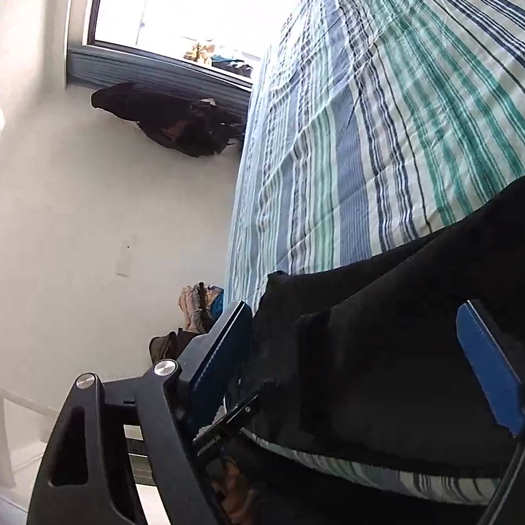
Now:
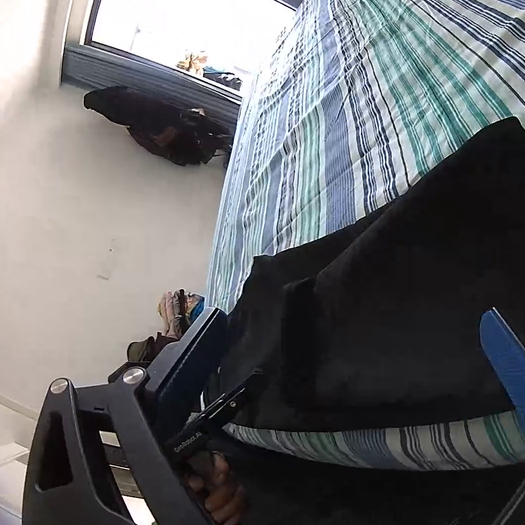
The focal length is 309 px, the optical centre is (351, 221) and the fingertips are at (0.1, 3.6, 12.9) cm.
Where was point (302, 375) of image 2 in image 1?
[318, 409]
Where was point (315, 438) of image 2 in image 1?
[333, 462]
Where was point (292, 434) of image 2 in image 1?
[312, 455]
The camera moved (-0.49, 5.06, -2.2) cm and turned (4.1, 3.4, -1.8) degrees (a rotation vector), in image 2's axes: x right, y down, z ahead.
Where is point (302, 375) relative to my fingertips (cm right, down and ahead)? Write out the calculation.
In image 1: (318, 409)
Lens distortion: too large to triangulate
Depth ≈ 24.3 cm
Right of the camera ≈ -4.3 cm
Down from the camera ≈ 13.5 cm
From the fingertips = (right, down, depth) - fingertips = (-4.3, 13.5, 24.3) - (0.1, 3.6, 12.9) = (-4.4, 9.9, 11.4) cm
Between the fingers? no
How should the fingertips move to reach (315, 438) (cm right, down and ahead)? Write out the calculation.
In image 1: (333, 462)
Lens distortion: too large to triangulate
Depth ≈ 24.4 cm
Right of the camera ≈ -3.6 cm
Down from the camera ≈ 21.0 cm
From the fingertips = (right, down, depth) - fingertips = (-3.6, 21.0, 24.4) - (0.1, 3.6, 12.9) = (-3.7, 17.4, 11.5) cm
Between the fingers? no
